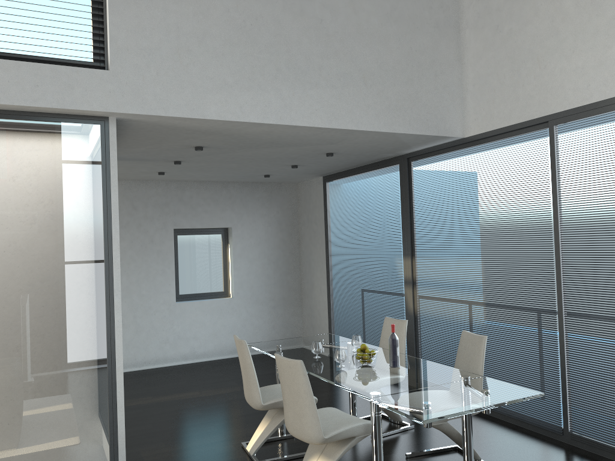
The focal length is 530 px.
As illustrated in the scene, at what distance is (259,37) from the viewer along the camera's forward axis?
171 inches

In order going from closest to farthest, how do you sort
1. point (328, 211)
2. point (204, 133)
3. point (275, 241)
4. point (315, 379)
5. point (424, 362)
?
1. point (424, 362)
2. point (204, 133)
3. point (315, 379)
4. point (328, 211)
5. point (275, 241)

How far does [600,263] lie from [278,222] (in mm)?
5315

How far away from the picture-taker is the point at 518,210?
476 cm

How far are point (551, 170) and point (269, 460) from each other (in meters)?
3.27

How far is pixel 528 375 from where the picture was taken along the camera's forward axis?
15.3ft

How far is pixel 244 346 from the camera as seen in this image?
4197 mm

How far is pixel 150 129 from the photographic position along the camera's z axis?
441 centimetres

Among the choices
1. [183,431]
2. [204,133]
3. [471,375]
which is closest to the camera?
[471,375]

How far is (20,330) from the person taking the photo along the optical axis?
3644mm

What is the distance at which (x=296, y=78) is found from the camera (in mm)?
4489

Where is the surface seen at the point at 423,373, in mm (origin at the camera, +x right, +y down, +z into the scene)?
(834, 1034, 3843)

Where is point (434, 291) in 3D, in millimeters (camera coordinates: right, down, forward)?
(1385, 665, 5808)

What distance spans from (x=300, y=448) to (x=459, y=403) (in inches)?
71.2

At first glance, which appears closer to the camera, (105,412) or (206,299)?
(105,412)

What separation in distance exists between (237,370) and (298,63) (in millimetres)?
4460

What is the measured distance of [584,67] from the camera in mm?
4131

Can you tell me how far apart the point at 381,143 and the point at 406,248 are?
4.59 ft

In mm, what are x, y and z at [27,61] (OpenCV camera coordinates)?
(-1957, -1181, 3721)

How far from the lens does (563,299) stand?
14.3 ft

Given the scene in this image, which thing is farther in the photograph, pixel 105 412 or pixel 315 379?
pixel 315 379

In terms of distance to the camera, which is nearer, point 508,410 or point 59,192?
point 59,192

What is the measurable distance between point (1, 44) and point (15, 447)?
2759 millimetres
